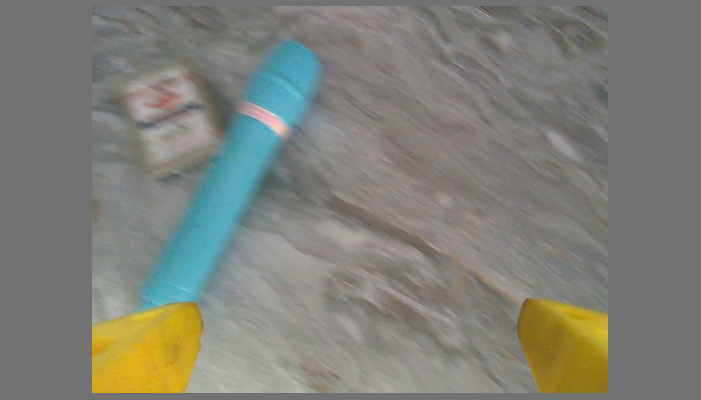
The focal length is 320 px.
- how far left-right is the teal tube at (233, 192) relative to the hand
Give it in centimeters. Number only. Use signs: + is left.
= 8.3
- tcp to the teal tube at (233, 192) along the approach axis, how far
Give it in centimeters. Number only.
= 12.3
